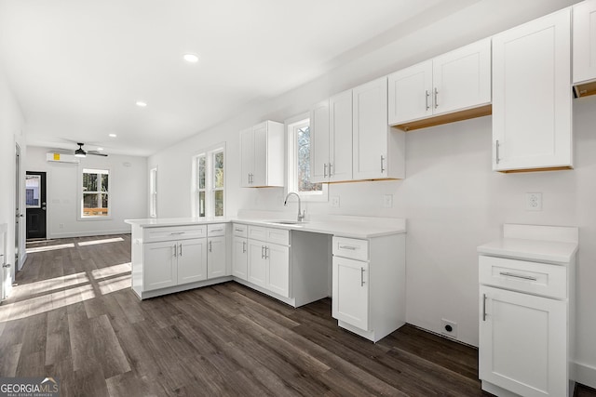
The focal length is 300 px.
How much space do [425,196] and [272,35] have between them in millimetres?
2015

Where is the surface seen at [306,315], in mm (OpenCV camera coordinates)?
(88, 1164, 2975)

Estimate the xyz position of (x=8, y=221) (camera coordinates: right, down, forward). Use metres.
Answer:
(-3.95, 0.32, 4.09)

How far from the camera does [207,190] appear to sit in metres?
6.30

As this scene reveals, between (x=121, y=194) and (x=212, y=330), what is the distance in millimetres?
8753

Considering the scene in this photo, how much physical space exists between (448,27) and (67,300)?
473 centimetres

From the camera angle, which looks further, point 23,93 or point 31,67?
point 23,93

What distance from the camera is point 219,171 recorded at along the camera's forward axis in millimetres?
6082

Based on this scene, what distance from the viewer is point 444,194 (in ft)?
8.18

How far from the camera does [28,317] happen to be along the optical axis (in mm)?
2926

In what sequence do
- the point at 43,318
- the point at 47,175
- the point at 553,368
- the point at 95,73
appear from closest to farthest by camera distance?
1. the point at 553,368
2. the point at 43,318
3. the point at 95,73
4. the point at 47,175

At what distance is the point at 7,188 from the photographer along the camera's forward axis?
4.00 metres

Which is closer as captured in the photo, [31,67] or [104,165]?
[31,67]

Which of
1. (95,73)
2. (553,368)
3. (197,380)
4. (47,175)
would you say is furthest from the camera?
(47,175)

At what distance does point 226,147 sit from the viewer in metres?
5.52

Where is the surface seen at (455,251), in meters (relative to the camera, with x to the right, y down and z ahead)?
(1.28, 0.43, 2.44)

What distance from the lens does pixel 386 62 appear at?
290 centimetres

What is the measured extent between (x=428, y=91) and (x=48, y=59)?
3.83 metres

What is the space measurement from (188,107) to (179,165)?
3.09 meters

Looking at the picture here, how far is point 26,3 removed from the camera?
7.57 ft

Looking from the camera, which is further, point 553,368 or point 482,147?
point 482,147

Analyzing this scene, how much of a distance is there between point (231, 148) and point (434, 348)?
433cm

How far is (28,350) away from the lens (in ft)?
7.47
